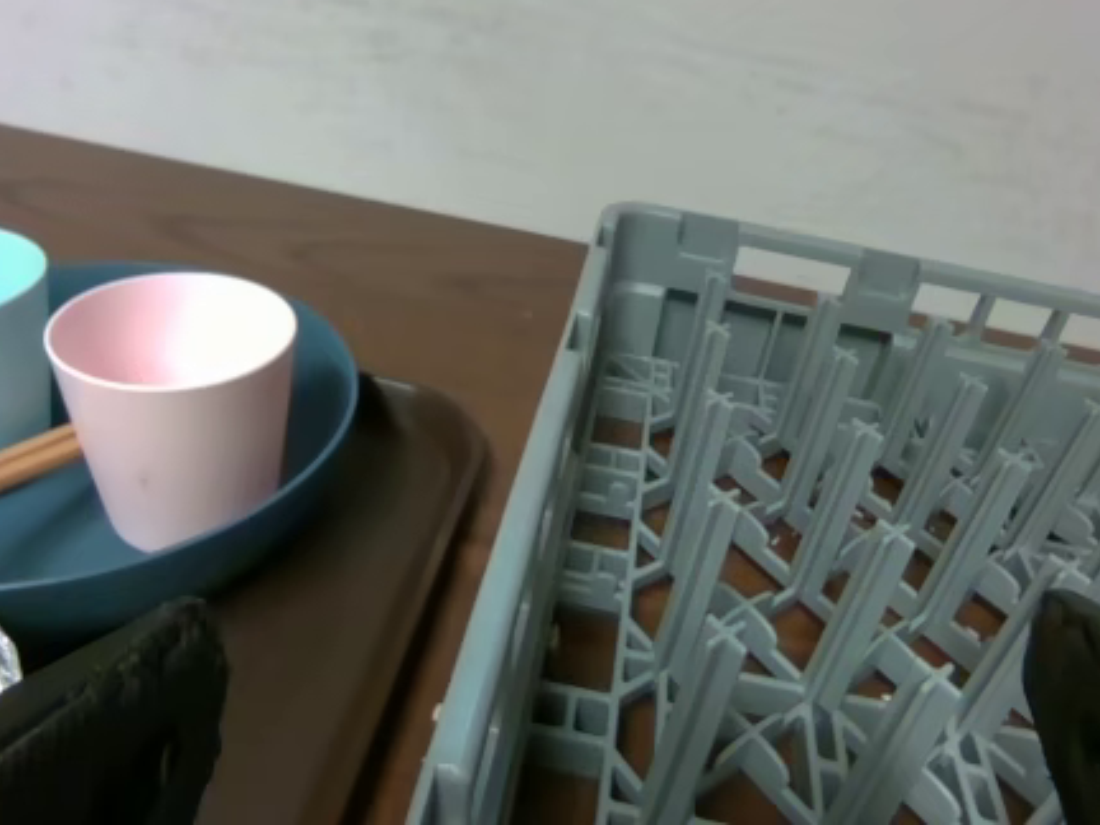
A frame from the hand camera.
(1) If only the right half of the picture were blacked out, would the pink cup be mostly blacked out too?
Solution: no
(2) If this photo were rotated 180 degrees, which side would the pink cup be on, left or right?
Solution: right
